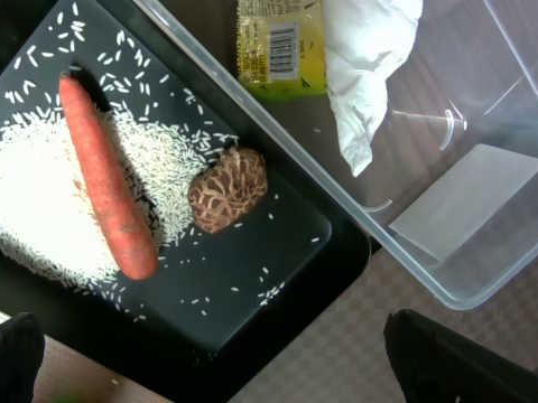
Left/right offset of the carrot located at 124,227 with respect to the end effector? Tell me briefly.
=> Estimate: 5.6 cm to the left.
Left/right offset of the white napkin located at 371,26 with respect to the end effector? Tell me briefly.
=> Estimate: 9.4 cm to the right.
Left/right offset of the black tray located at 192,354 with respect to the end effector? Tell me briefly.
=> Estimate: 1.9 cm to the left.
